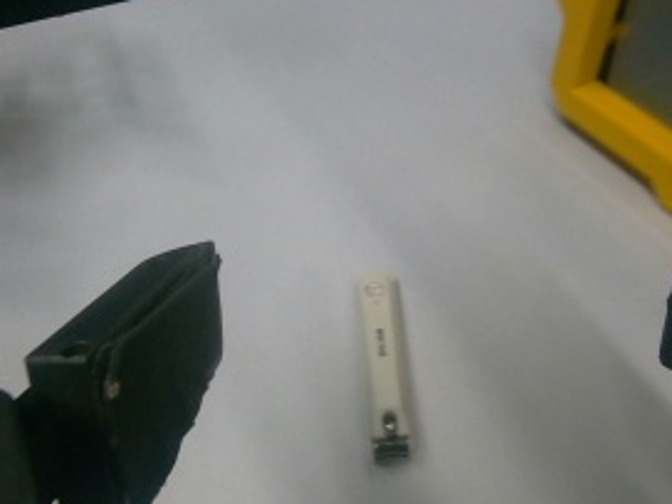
For this image, determine the depth of the surface at (502, 470). Report lengths in mm. Roughly is fine.
Answer: 160mm.
How far into the scene is the nail clipper at (381, 366), counting from the camera, in mm? Roughly is fine.
Answer: 175mm.
Distance of the surface at (129, 139) from camera < 200mm?
Answer: Nope.
Let me know the depth of the surface at (394, 401). Report lengths in mm. Roughly is fine.
Answer: 166mm.
From the camera, how far is the surface at (450, 164), in mm? Roughly is fine.
Answer: 251mm.
Please tell me the depth of the surface at (292, 65) as seen from the camera. Report lengths in mm. Roughly is fine.
Answer: 319mm.
How far away from the viewer does the surface at (406, 6) sit, in mm? Roughly is fine.
Answer: 358mm.
